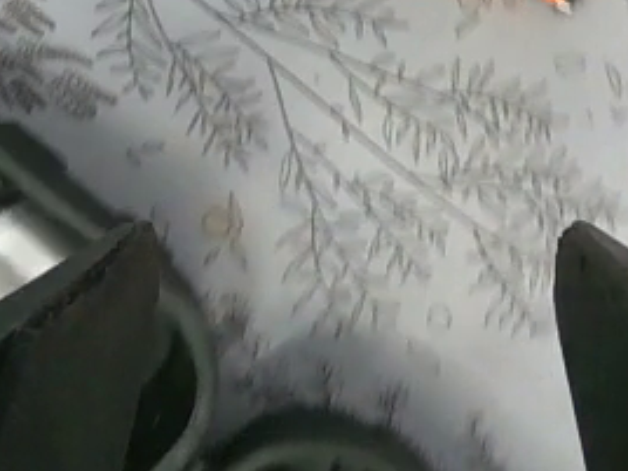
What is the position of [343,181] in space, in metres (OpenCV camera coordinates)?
(0.007, -0.014, 0.227)

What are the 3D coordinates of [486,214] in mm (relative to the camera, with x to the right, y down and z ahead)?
(44, -6, 231)

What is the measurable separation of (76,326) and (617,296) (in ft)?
0.211

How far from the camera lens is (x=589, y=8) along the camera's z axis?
0.217 meters

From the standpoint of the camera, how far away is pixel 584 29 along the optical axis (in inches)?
8.58

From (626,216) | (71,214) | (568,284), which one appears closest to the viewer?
(568,284)

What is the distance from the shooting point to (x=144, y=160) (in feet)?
0.735

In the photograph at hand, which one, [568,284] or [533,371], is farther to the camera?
[533,371]

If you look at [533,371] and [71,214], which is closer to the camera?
[71,214]

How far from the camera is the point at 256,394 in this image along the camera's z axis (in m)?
0.243

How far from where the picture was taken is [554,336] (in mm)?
242

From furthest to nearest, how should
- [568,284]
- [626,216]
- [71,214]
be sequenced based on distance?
[626,216], [71,214], [568,284]

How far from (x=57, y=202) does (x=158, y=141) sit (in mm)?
33

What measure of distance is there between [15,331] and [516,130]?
0.155 metres

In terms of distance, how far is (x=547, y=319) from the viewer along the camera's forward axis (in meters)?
0.241

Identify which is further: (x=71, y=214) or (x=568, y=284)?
(x=71, y=214)

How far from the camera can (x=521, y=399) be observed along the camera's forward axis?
247mm

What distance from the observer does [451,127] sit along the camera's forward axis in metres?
0.224

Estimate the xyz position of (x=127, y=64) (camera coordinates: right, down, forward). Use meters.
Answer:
(-0.044, -0.041, 0.217)

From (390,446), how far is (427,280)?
0.136ft

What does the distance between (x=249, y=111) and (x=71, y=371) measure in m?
0.122

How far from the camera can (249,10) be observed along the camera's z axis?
214 millimetres
